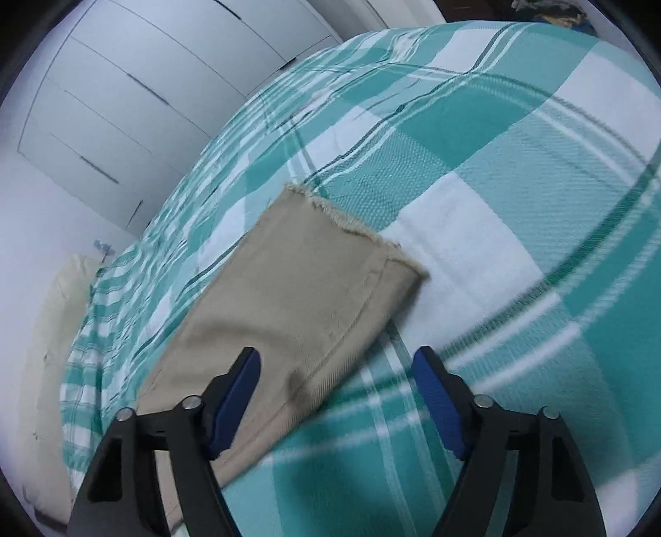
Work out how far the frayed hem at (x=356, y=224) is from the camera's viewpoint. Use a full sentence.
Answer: The depth of the frayed hem at (x=356, y=224) is 14.1 centimetres.
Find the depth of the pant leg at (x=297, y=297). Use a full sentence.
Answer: From the viewpoint of this photo, the pant leg at (x=297, y=297) is 14.7 centimetres away.
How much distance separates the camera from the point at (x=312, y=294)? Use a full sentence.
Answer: The range from the camera to the point at (x=312, y=294) is 14.1 centimetres.
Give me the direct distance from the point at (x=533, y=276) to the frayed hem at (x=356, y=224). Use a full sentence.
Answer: From the point at (x=533, y=276) to the frayed hem at (x=356, y=224) it is 9.7 centimetres.
